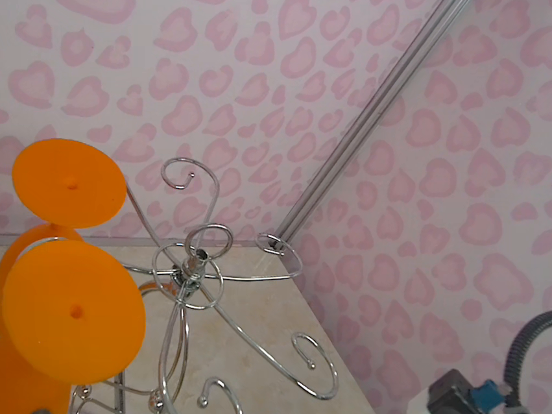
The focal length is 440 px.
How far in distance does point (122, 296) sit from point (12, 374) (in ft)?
0.310

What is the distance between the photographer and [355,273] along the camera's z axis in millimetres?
969

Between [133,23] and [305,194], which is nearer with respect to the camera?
[133,23]

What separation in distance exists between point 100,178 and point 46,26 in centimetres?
30.3

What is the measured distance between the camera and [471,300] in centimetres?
81.4

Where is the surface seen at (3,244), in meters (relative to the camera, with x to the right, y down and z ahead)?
(-0.408, 0.052, 0.620)

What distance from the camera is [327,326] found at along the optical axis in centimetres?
100.7

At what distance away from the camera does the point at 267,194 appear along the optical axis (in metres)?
0.953

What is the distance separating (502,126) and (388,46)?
0.800ft

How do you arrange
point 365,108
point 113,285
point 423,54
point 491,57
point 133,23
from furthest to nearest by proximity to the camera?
point 365,108 → point 423,54 → point 491,57 → point 133,23 → point 113,285

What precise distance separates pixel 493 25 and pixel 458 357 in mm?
561

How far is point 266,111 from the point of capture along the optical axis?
0.791m

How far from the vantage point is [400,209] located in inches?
35.83

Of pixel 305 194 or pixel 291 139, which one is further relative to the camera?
pixel 305 194

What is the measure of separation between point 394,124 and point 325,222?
254mm

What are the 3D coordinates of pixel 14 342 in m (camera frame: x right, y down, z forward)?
(-0.118, 0.057, 0.189)

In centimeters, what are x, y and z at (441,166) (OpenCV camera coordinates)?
(31.0, -7.4, 85.7)

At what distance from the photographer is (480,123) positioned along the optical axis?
814 millimetres

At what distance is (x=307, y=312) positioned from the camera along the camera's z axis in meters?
0.941

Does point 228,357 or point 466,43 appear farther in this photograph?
point 466,43

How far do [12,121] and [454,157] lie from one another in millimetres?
742

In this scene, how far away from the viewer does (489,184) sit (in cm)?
80.1

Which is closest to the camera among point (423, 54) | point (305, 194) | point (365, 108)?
point (423, 54)
